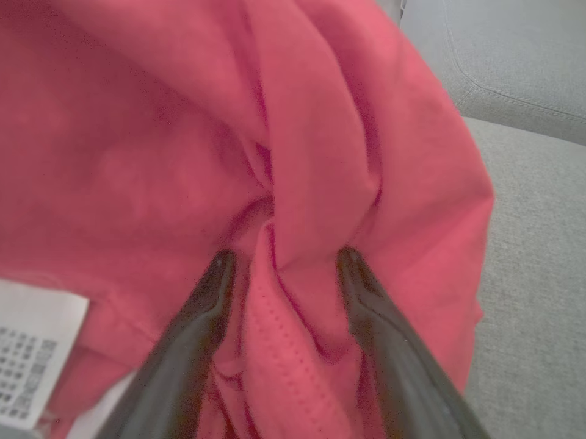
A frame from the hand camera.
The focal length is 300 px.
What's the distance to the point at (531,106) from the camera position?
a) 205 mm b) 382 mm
b

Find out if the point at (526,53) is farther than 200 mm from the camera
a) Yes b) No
a

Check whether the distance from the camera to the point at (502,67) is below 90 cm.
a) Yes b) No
a

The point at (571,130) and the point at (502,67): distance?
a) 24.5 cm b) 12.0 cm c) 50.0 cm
b

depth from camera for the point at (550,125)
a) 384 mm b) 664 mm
a

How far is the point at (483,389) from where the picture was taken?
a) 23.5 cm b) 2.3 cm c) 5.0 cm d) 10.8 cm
d

